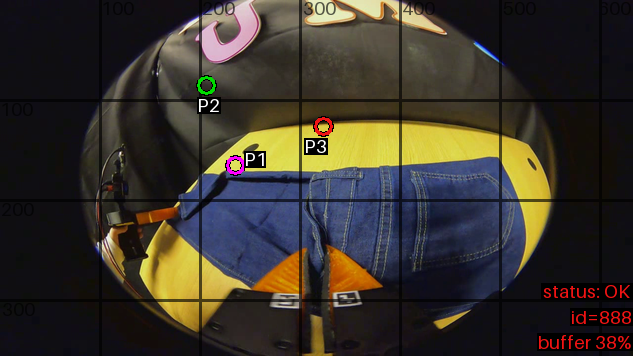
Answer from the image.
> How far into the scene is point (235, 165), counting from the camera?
39.9 cm
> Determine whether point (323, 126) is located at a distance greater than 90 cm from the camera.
No
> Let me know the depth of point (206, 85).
33.0 cm
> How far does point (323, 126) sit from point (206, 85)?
43.7 cm
